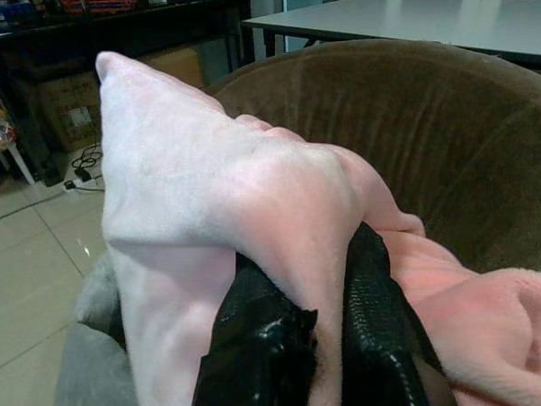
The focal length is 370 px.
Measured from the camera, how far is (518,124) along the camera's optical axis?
537 mm

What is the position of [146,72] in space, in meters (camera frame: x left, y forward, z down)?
(0.065, 0.190, -0.068)

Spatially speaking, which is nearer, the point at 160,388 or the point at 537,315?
the point at 537,315

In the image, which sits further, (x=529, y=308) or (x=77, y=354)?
(x=77, y=354)

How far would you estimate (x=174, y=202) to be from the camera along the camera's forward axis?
98 mm

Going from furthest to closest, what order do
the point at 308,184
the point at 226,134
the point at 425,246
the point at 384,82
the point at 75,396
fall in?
the point at 384,82 > the point at 75,396 > the point at 425,246 > the point at 226,134 > the point at 308,184

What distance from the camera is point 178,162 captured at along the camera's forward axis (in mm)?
111

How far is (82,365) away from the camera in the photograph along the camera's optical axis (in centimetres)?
64.3

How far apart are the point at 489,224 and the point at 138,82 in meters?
0.504

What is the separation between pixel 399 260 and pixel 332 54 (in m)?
0.782

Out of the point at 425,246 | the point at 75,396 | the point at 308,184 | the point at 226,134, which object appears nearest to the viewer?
the point at 308,184

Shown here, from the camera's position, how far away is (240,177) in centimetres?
6.8

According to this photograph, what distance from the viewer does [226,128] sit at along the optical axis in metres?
0.115

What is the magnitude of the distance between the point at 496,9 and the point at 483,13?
0.071m

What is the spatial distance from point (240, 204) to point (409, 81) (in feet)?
2.378

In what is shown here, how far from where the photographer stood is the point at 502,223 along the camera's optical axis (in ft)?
1.591

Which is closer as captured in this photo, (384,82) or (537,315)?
(537,315)

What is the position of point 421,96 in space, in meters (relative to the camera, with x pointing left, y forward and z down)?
(-0.283, 0.672, -0.199)

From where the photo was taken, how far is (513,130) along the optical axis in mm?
539

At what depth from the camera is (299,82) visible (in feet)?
2.720

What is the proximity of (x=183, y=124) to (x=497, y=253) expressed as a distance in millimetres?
478

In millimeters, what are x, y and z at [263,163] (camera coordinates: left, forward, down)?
(1, 69, -7)

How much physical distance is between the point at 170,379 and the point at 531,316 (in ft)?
0.329
